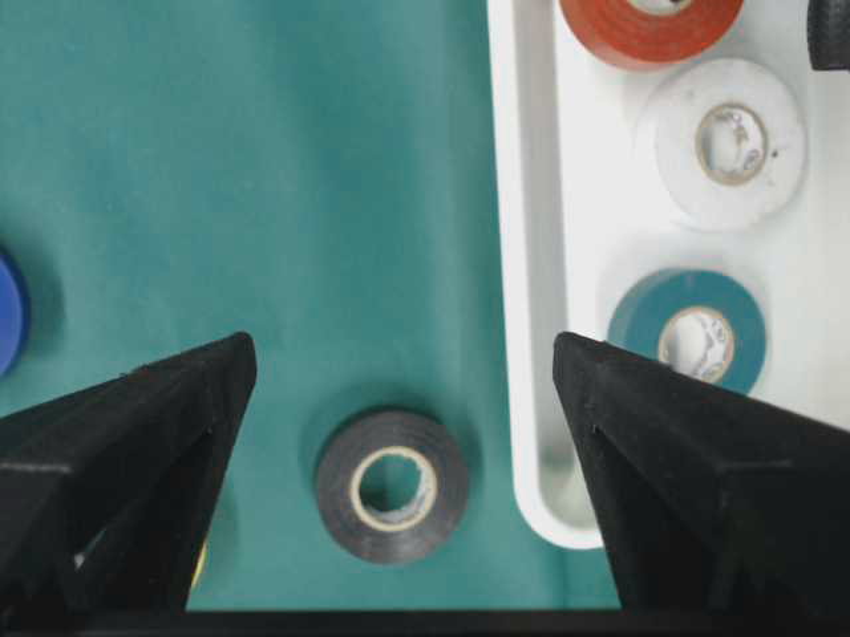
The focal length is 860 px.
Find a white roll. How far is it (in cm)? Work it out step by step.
Location: (731, 143)
Opposite edges: (695, 68), (764, 215)
Apparent size = √((764 - 695)² + (215 - 68)²) = 162 px
True size ≈ 7.2 cm
Depth = focal length · true size / apparent size = 860 · 7.2 / 162 = 38.2 cm
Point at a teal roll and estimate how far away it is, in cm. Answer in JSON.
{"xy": [687, 332], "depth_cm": 40.2}
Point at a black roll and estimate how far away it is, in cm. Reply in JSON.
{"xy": [392, 485], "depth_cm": 38.3}
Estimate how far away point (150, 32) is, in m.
0.345
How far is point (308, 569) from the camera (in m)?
0.378
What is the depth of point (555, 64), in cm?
38.0
